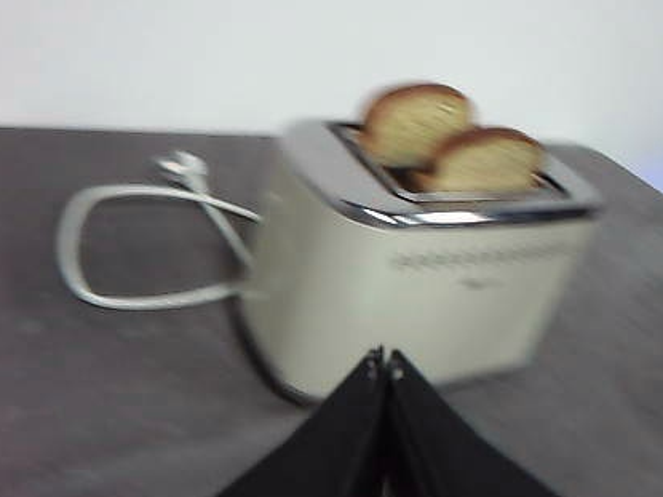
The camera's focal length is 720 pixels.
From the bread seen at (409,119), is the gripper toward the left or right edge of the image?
left
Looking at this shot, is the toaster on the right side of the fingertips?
yes
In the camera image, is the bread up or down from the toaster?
up
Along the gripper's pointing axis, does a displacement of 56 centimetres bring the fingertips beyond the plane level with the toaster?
yes
